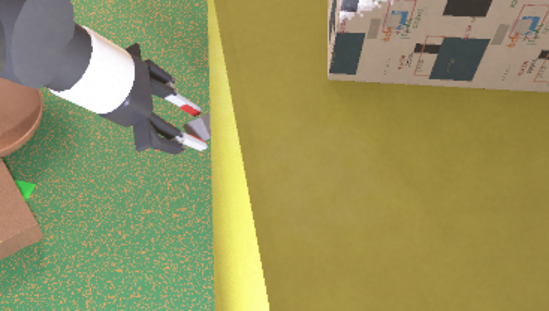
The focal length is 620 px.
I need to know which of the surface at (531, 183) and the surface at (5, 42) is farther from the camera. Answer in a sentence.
The surface at (5, 42) is further.
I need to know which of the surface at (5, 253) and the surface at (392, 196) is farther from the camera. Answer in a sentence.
The surface at (5, 253) is further.
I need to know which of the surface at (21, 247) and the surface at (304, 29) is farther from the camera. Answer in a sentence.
The surface at (21, 247) is further.
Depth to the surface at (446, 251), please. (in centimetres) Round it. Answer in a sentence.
The camera is 25 cm from the surface at (446, 251).
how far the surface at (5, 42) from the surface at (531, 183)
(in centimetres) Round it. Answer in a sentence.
I get 32 cm.
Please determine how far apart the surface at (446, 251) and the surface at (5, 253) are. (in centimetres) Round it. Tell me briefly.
About 65 cm apart.
